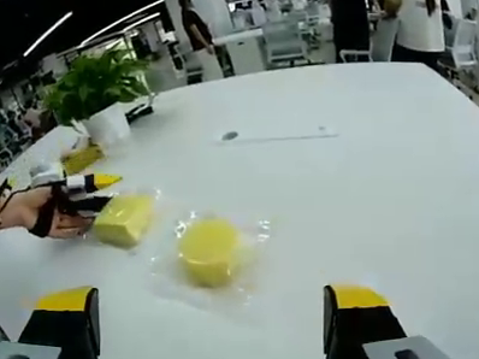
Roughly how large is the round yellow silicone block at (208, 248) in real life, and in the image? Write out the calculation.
True size ≈ 8.5 cm
Endpoints: (208, 219), (208, 286)
Size in pixels = 286 - 219 = 67 px
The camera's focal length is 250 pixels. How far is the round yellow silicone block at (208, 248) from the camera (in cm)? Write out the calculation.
Distance = focal length · true size / size in pixels = 250 · 8.5 / 67 = 31.7 cm
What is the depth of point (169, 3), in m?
4.906
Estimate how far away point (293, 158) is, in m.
0.449
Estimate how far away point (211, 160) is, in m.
0.531
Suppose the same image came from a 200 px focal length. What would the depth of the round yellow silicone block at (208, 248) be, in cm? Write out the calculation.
Distance = focal length · true size / size in pixels = 200 · 8.5 / 67 = 25.4 cm
